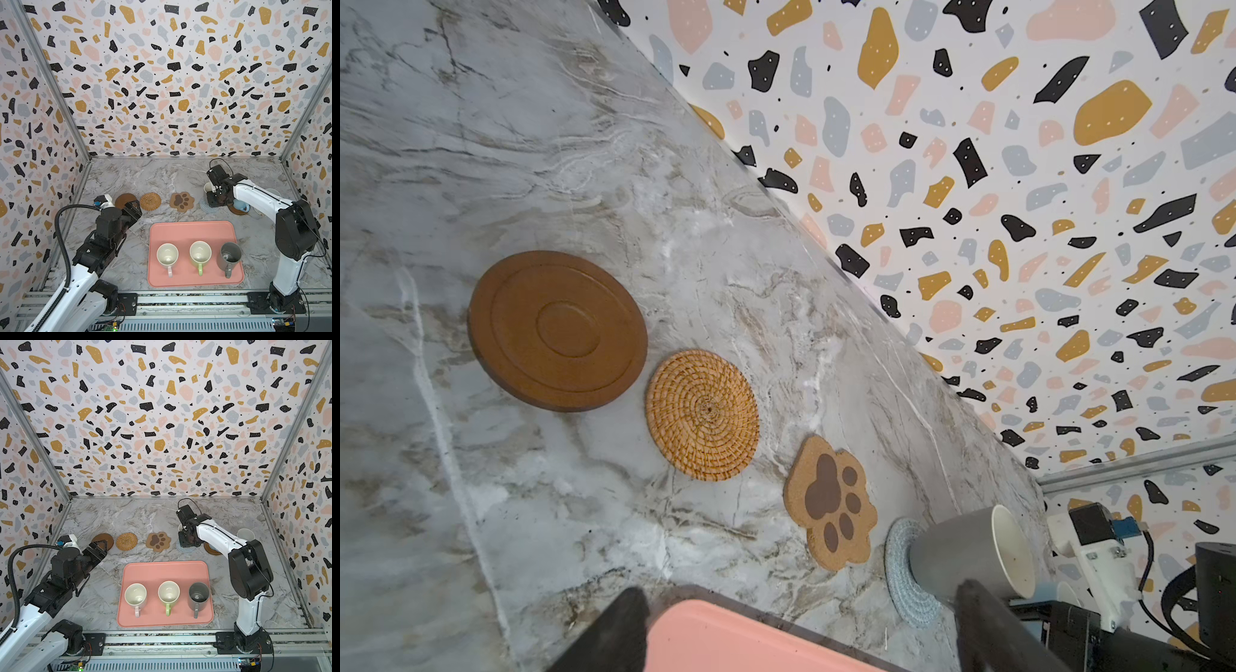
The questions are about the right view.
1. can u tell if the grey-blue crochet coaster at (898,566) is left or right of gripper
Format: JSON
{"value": "right"}
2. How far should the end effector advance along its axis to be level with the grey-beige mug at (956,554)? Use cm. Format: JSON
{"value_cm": 22.5}
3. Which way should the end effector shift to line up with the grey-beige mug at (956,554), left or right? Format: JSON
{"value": "right"}
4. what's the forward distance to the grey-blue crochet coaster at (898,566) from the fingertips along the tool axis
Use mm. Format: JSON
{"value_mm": 246}
